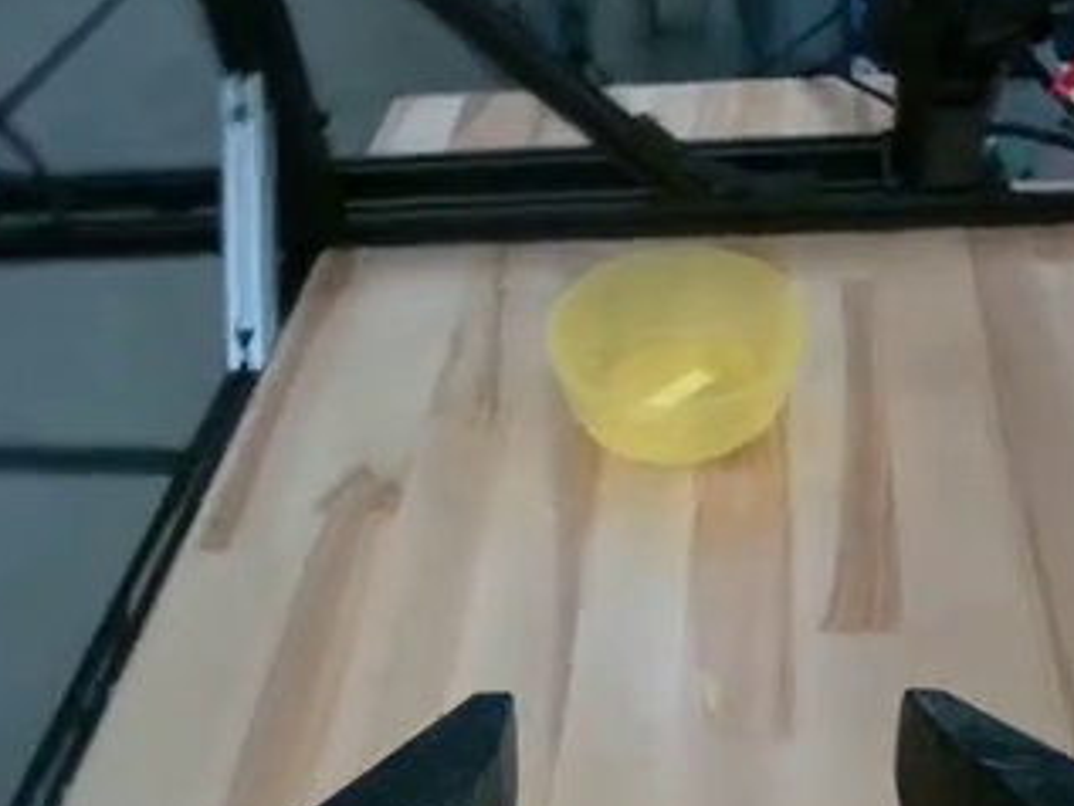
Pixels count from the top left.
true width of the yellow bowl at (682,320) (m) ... 0.111
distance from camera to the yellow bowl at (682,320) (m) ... 0.540
